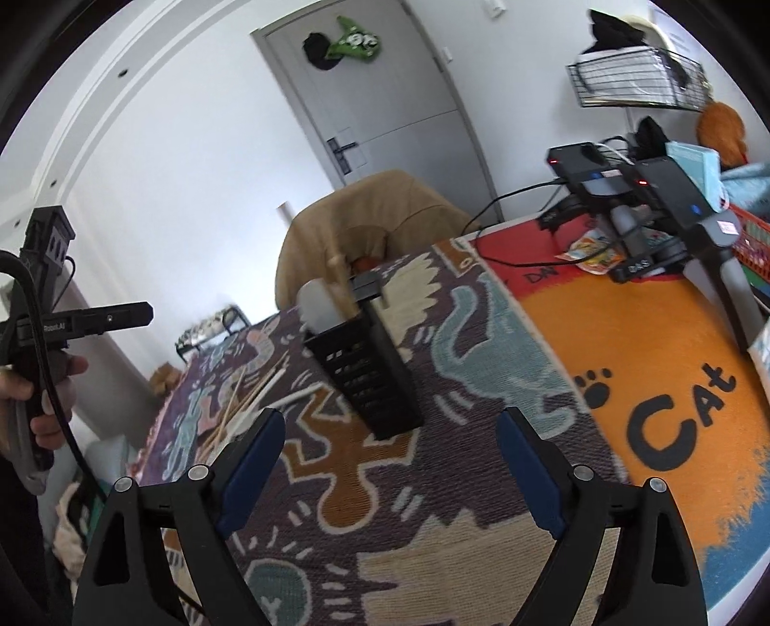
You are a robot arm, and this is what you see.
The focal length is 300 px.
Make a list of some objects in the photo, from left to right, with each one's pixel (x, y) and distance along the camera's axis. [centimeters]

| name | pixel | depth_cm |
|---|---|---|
| black utensil holder | [359, 356] | 20.1 |
| brown chair | [388, 215] | 65.6 |
| gray door | [400, 109] | 128.9 |
| snack bag | [594, 240] | 33.5 |

